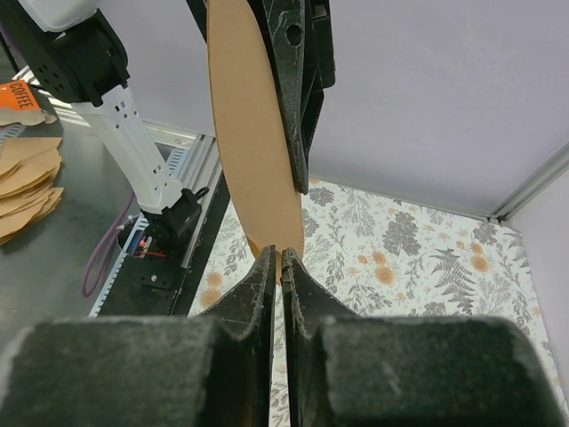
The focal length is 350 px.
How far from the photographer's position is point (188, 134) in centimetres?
87.0

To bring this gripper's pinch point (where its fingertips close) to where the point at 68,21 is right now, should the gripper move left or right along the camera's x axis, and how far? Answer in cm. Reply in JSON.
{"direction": "left", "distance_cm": 21.9}

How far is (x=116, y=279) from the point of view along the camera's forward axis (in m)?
0.628

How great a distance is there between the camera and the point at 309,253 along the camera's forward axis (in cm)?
72.9

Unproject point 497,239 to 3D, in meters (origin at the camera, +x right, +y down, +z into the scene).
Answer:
(0.515, 0.060, 0.829)

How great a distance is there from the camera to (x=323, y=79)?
0.224m

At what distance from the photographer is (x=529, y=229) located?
0.820 meters

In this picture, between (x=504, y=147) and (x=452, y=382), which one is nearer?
(x=452, y=382)

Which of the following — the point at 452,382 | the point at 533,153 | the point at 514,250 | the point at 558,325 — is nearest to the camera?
the point at 452,382

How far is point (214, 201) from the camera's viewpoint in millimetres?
771

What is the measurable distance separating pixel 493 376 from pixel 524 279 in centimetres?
91.8

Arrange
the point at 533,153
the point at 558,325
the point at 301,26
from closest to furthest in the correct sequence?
the point at 301,26
the point at 558,325
the point at 533,153

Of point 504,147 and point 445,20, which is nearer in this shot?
point 445,20

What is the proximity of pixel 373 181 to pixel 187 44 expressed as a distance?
0.538 m

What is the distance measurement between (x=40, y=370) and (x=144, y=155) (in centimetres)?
51.1

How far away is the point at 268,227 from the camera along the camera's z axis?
0.165 metres

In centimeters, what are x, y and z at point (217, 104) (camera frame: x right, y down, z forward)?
(-2.6, -4.4, 13.7)

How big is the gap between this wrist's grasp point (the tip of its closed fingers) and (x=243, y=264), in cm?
55.2

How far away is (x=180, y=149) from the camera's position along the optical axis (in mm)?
839

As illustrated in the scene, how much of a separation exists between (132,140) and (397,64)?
49.4cm

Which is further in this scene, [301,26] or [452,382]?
[301,26]

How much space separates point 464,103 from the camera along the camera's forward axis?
693 mm

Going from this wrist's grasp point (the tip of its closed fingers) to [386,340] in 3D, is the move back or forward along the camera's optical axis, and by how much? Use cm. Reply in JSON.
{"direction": "back", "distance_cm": 11.7}

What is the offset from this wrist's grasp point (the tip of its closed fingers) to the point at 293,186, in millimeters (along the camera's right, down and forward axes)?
(8, -33, 39)

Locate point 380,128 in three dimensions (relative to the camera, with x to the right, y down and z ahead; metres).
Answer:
(0.218, -0.191, 0.773)

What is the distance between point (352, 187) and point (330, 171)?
2.76 inches

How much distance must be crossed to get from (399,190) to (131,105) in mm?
683
